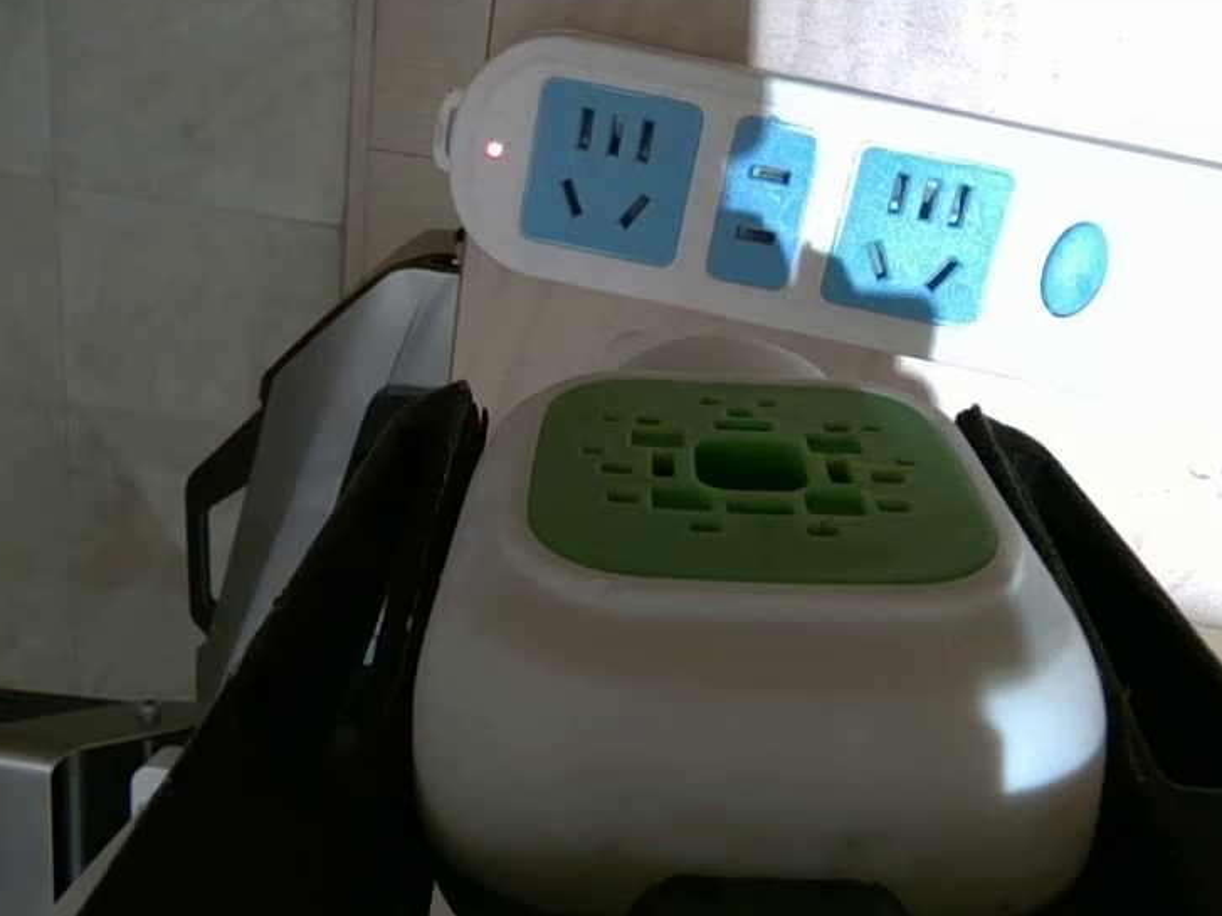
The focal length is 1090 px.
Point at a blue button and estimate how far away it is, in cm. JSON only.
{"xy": [1078, 261], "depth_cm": 23.0}
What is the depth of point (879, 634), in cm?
7.3
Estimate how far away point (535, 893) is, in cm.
7.4
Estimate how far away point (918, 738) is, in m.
0.071
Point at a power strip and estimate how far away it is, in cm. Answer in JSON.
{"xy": [846, 215], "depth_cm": 22.9}
